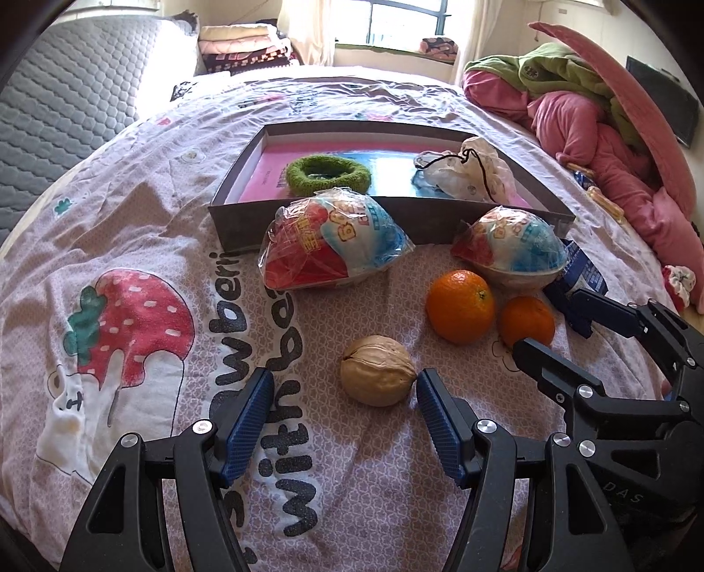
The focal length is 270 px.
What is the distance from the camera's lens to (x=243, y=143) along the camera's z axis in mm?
306

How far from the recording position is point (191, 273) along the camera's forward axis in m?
0.15

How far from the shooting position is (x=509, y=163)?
259mm

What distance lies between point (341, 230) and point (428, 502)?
126 mm

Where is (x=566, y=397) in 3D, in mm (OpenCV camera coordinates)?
(92, 41, 81)

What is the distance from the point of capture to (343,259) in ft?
0.41

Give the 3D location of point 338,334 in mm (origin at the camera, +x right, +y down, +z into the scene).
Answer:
(-5, 16, 136)

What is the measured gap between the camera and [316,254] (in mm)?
121

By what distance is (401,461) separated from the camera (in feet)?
0.33

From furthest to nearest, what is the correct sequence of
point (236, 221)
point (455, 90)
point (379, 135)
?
point (455, 90)
point (379, 135)
point (236, 221)

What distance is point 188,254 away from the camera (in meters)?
0.17

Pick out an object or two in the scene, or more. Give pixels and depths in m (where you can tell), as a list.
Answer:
- bedspread (131,229): 0.195 m
- box (286,226): 0.122 m
- green ring (328,175)
- white pouch (469,169): 0.198 m
- walnut (378,371): 0.108 m

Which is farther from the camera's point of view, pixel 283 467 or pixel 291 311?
pixel 291 311

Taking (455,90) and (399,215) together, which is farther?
(455,90)

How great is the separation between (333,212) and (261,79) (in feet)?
3.23

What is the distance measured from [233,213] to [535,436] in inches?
8.42

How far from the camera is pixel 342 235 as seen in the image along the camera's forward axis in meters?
0.12

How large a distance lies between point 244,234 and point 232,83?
0.99 meters
